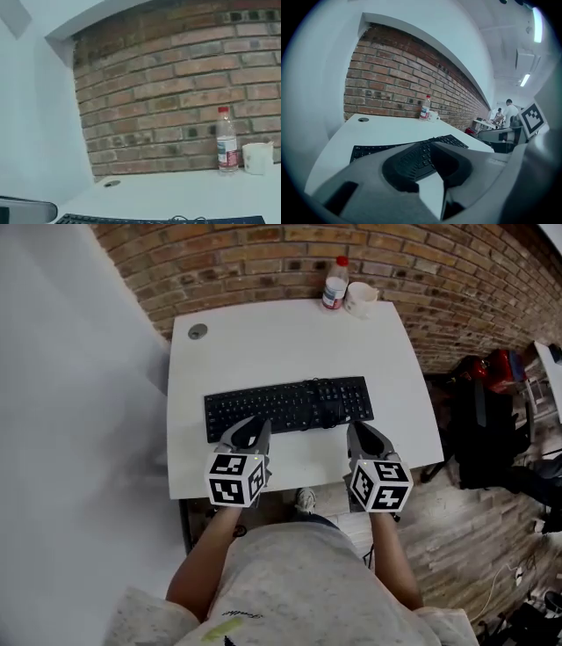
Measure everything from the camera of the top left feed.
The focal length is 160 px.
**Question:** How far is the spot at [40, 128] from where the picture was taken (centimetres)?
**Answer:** 60.9

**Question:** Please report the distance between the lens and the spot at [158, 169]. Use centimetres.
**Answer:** 59.8

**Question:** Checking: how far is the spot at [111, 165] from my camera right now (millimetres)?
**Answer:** 695

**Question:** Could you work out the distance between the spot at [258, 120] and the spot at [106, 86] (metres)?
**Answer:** 0.611

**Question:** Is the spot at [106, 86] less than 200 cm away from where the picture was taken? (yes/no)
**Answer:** Yes

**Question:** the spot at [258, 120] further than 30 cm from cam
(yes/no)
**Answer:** Yes

